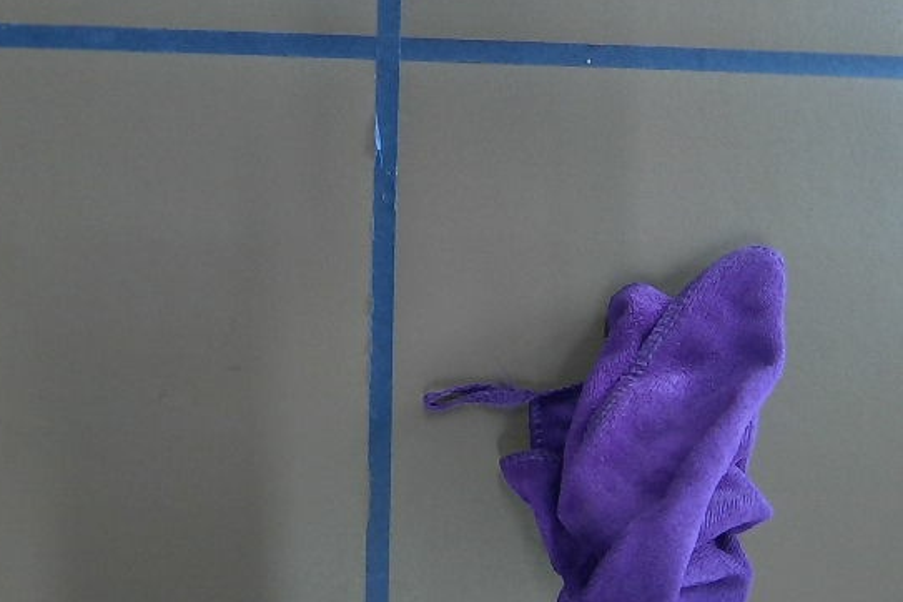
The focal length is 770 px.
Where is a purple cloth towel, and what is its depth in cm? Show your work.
Location: (639, 493)
Opposite edges: (607, 337), (747, 596)
Size in pixels = √((747 - 607)² + (596 - 337)²) = 294 px
Physical size ≈ 11.0 cm
Depth = focal length × physical size / size in pixels = 770 × 11.0 / 294 = 28.8 cm
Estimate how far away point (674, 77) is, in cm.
33.7
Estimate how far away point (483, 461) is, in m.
0.33
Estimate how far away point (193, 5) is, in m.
0.32
